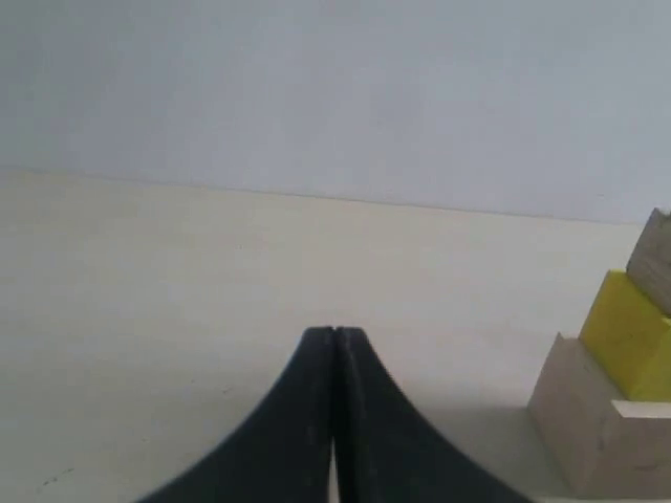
How far is the spot at (x=66, y=74) from where the picture was taken? Measure in centimetres. Format: JSON Answer: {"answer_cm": 62.3}
the depth at the spot at (x=516, y=118)? Measure in centimetres. Format: JSON Answer: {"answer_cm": 70.1}
Which of these two is further from the camera: the spot at (x=296, y=249), the spot at (x=340, y=367)? Format: JSON Answer: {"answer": "spot at (x=296, y=249)"}
What distance is the spot at (x=455, y=39) from the camera at? Measure in centimetres. Format: JSON Answer: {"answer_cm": 64.3}
what is the distance from camera to the spot at (x=99, y=41) minus the distance to the spot at (x=247, y=293)
Measure in centimetres. Format: JSON Answer: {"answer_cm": 10.1}
